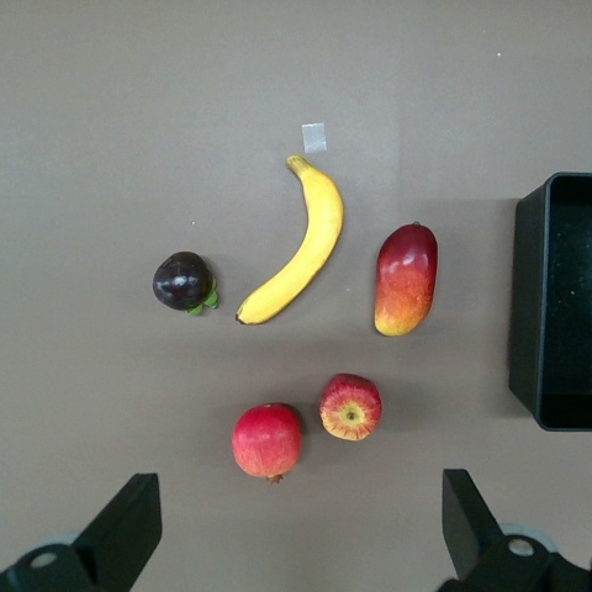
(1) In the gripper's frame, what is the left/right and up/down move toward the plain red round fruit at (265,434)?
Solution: left: 0.062 m and down: 0.106 m
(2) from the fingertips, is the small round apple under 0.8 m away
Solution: yes
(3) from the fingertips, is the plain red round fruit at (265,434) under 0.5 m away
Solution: yes
